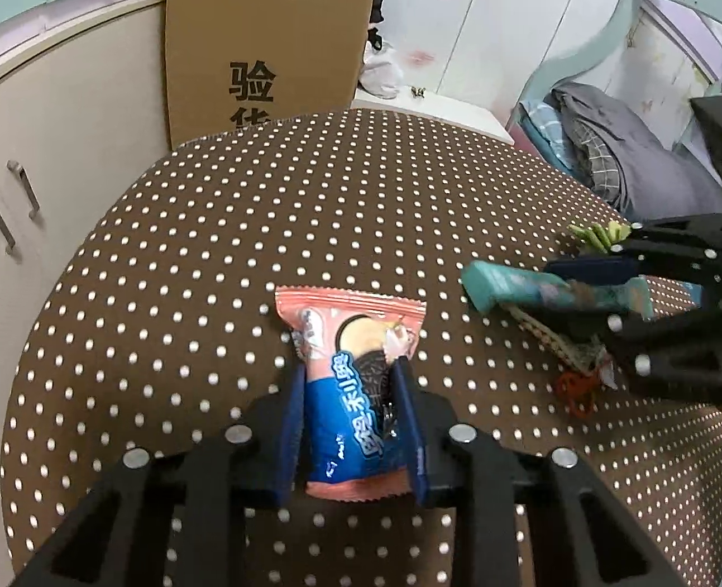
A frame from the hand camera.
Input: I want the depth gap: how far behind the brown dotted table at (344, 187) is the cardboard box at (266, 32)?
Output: About 32.3 cm further away.
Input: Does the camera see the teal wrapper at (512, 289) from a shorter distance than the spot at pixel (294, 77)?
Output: yes
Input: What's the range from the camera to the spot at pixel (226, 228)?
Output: Maybe 16.5 cm.
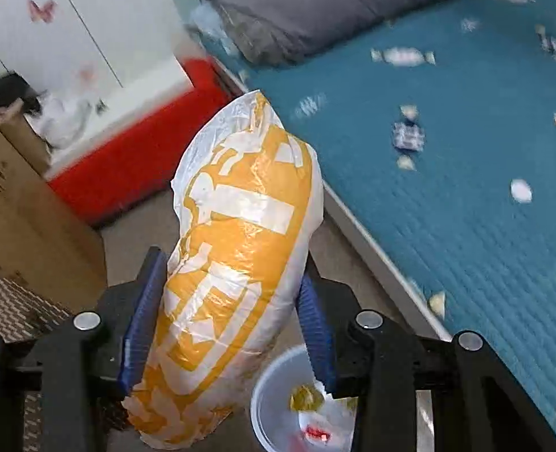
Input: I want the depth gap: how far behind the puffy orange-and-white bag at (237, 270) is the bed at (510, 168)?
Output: About 41.3 cm further away.
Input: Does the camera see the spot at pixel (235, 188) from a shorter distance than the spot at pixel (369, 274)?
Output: yes
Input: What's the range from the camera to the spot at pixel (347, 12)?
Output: Maybe 81.0 cm.
